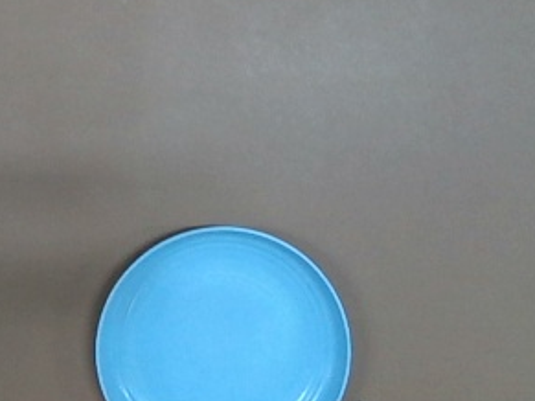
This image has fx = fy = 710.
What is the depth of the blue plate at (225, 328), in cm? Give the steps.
Actual size: about 19.7 cm
Edge pixels: (100, 320), (344, 381)
Apparent size = sqrt((344 - 100)^2 + (381 - 320)^2) = 252 px
Depth = focal length * actual size / apparent size = 710 * 19.7 / 252 = 55.5 cm
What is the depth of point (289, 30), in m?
0.562
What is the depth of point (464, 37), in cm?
55.9
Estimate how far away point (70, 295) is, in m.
0.576
